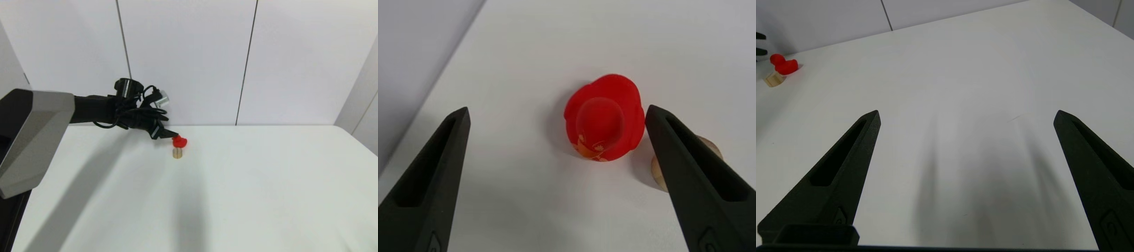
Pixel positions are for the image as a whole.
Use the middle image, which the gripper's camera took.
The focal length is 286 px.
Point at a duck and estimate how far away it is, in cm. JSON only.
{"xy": [604, 117], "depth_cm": 15.3}
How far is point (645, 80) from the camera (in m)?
0.196
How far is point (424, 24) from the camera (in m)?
0.199
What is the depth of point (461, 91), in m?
0.219
